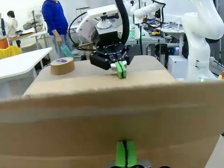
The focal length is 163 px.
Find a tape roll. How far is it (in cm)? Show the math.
Pixel: (62, 66)
Edges: (50, 68), (74, 64)
Size in pixels = sqrt((74 - 50)**2 + (68 - 64)**2) = 24 px
True size ~ 11.1 cm
Depth = focal length * true size / size in pixels = 163 * 11.1 / 24 = 75.4 cm
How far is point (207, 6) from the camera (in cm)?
49.1
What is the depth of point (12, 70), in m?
0.935
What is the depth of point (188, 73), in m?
0.736
